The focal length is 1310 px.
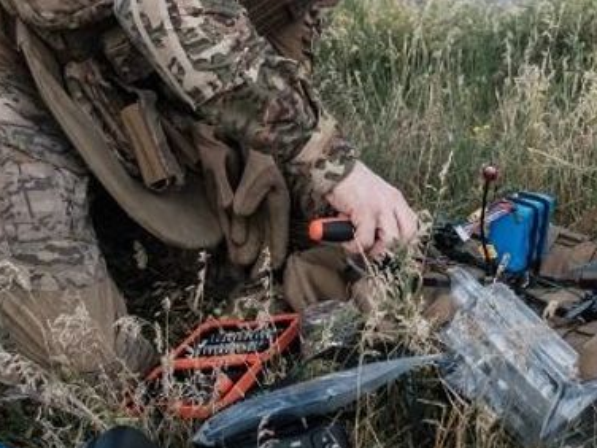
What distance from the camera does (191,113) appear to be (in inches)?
163

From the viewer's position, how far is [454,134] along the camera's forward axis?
5.05 m

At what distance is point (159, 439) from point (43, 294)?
64 cm

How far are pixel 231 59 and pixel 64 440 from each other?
3.37 feet

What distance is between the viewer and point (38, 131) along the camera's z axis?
12.9ft

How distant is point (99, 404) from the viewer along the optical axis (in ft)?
10.5

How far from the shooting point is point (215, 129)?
11.7 ft

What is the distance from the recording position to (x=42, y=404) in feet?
10.7

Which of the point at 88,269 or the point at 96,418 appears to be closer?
the point at 96,418

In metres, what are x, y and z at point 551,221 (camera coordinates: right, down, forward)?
(0.78, -0.01, 4.02)

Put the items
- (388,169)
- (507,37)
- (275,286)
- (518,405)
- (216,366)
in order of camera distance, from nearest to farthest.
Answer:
1. (518,405)
2. (216,366)
3. (275,286)
4. (388,169)
5. (507,37)

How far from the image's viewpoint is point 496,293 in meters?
3.20

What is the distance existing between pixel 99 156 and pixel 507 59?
2.40 m

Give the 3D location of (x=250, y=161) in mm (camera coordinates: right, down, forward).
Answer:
(-147, -193, 4005)

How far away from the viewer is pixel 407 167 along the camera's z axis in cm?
487

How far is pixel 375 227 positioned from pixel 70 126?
1.01 m

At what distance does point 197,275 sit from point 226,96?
3.21 feet

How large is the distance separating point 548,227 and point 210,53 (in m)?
1.15

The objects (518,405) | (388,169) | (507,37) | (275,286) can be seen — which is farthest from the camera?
(507,37)

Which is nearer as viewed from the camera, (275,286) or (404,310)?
(404,310)

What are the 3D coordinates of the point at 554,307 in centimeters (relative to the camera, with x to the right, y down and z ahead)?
(66, 21, 337)

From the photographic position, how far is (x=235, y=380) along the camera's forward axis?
10.9 ft

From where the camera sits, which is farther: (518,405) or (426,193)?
(426,193)
